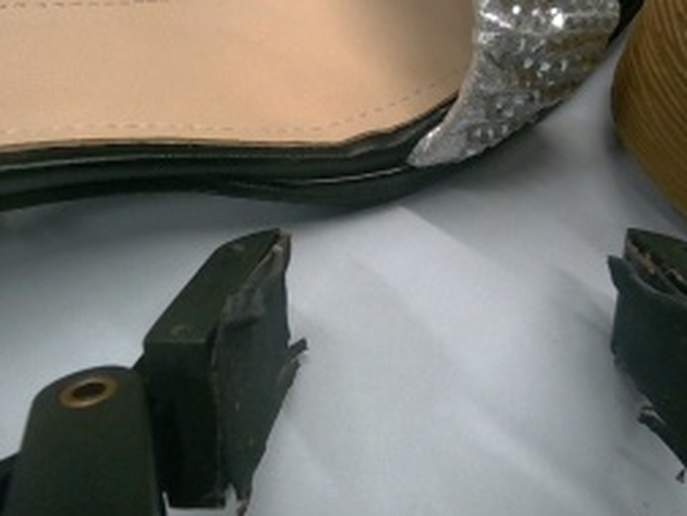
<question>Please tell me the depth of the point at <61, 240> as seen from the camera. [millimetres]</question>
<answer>126 millimetres.</answer>
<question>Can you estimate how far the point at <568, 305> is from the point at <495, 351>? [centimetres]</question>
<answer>1.7 centimetres.</answer>
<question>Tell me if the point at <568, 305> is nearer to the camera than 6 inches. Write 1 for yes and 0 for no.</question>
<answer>1</answer>
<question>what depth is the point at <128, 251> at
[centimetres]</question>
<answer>12.3 centimetres.</answer>
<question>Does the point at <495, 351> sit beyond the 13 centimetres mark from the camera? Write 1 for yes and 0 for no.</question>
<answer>0</answer>
